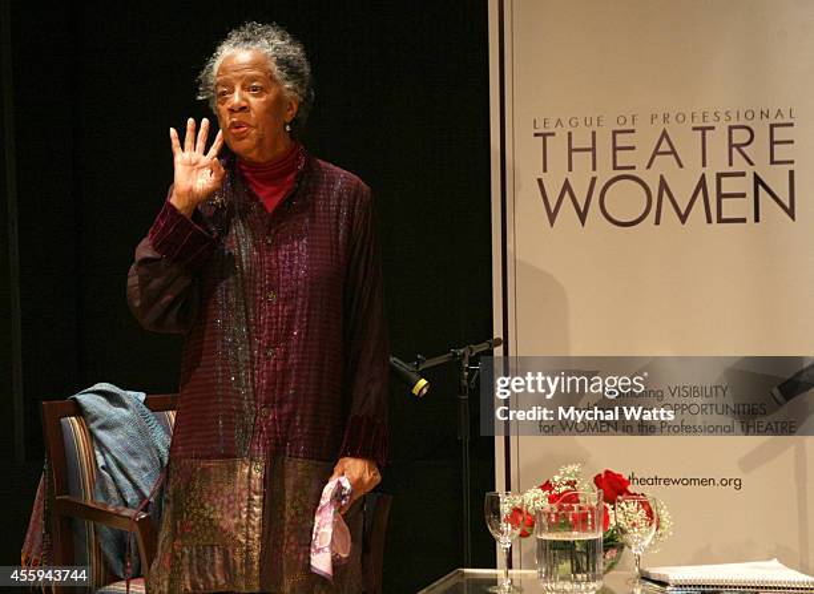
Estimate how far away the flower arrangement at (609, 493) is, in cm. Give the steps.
Opposite edges: (530, 488), (660, 542)
Actual size: about 31.4 cm
Apparent size = sqrt((660 - 530)^2 + (542 - 488)^2) = 141 px
Focal length: about 2330 px
Distance = focal length * actual size / apparent size = 2330 * 31.4 / 141 = 518.9 cm
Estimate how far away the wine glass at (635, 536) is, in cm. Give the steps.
Opposite edges: (622, 495), (640, 593)
Actual size: about 21.6 cm
Apparent size = sqrt((640 - 622)^2 + (593 - 495)^2) = 100 px
Distance = focal length * actual size / apparent size = 2330 * 21.6 / 100 = 503.3 cm
